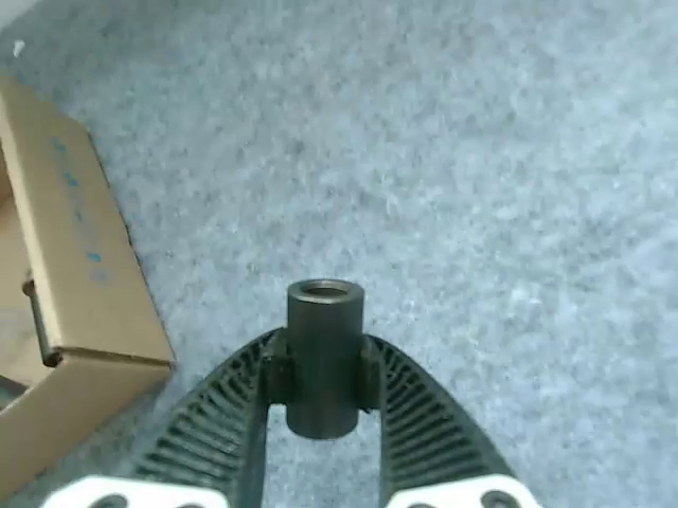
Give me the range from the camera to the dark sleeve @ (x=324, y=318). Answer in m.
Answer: Somewhere near 0.107 metres.
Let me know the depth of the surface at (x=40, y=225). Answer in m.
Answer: About 0.177 metres.
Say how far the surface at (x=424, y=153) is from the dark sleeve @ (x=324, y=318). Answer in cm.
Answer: Close to 9.6 centimetres.
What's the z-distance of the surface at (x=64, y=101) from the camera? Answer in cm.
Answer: The camera is 27.7 centimetres from the surface at (x=64, y=101).
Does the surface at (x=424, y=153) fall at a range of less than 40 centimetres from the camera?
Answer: yes
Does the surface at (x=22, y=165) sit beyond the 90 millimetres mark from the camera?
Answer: yes
